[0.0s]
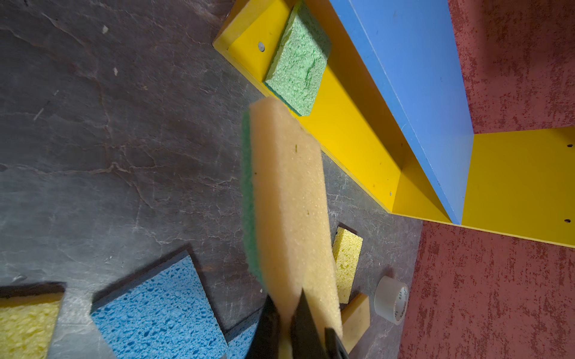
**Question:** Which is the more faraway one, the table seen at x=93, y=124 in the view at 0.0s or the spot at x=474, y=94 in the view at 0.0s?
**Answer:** The spot at x=474, y=94 in the view at 0.0s, I'd say.

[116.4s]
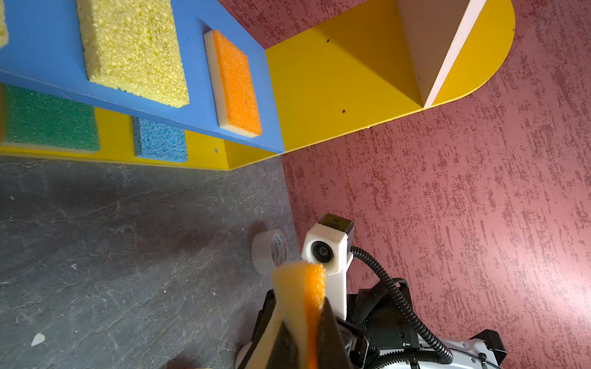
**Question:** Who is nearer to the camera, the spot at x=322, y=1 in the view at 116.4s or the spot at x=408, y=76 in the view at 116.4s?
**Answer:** The nearer one is the spot at x=408, y=76 in the view at 116.4s.

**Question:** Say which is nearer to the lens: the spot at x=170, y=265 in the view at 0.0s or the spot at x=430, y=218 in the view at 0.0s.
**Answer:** The spot at x=170, y=265 in the view at 0.0s, it seems.

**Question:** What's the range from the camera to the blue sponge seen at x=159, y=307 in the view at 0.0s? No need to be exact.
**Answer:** Somewhere near 0.18 metres.

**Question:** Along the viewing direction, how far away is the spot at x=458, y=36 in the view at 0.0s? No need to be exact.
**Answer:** About 0.43 metres from the camera.

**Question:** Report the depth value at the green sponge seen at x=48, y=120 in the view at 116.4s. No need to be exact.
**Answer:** The depth is 0.24 metres.

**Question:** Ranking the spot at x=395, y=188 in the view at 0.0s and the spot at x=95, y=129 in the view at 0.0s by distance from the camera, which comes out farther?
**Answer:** The spot at x=395, y=188 in the view at 0.0s is more distant.

